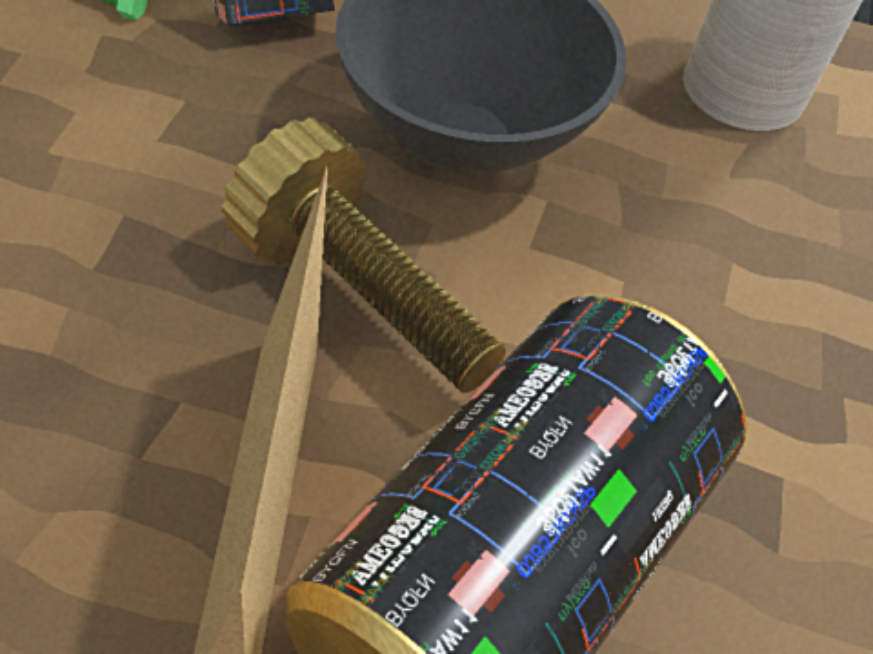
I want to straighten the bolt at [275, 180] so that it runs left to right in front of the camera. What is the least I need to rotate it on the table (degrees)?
Around 47°.

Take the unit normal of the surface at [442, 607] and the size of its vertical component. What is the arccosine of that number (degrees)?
Around 3°.

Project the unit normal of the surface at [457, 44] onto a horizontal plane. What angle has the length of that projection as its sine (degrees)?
Around 52°.

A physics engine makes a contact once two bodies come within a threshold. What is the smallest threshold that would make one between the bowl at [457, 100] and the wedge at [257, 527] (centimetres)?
Around 6.4 centimeters.

